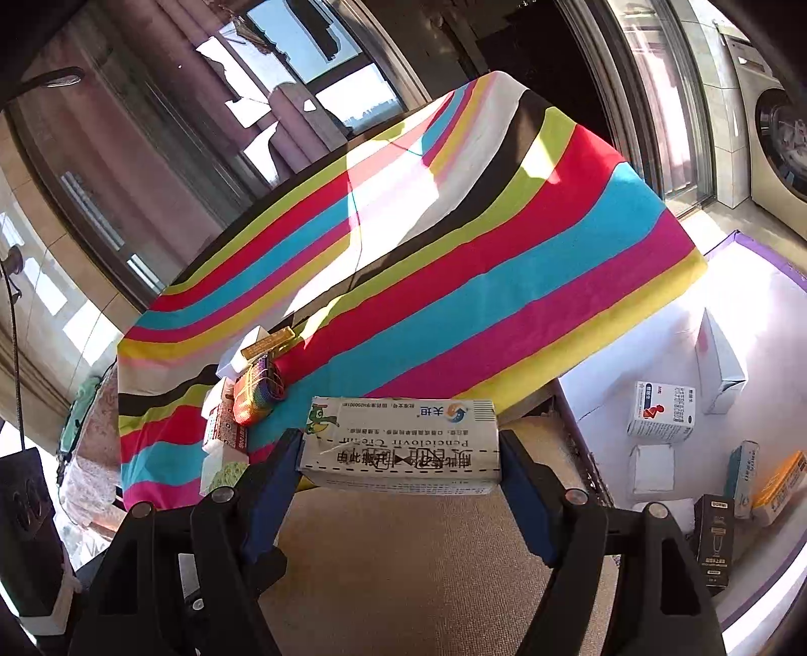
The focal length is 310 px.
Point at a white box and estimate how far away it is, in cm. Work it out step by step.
Pixel: (379, 445)
Endpoints: (399, 492), (400, 398)
Apparent size = sqrt((400 - 399)^2 + (492 - 398)^2) = 94 px
Real size: about 3.4 cm
Distance from the camera = focal length * real size / apparent size = 310 * 3.4 / 94 = 11.2 cm
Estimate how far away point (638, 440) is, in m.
0.215
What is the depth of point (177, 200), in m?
0.606
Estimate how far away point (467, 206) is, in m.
0.352
